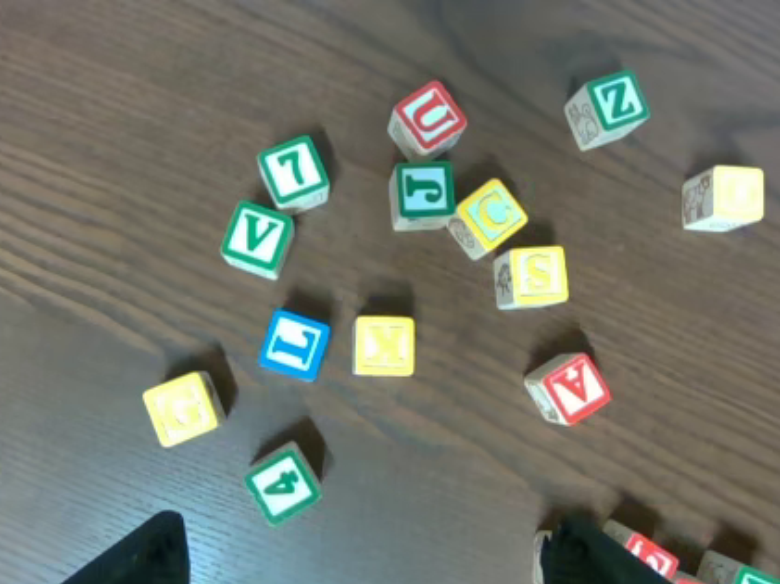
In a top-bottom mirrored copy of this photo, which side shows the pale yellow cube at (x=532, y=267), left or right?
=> Right.
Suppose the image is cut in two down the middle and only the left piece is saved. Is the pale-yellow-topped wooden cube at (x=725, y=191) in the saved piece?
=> No.
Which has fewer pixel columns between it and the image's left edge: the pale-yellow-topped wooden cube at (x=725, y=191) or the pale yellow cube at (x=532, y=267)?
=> The pale yellow cube.
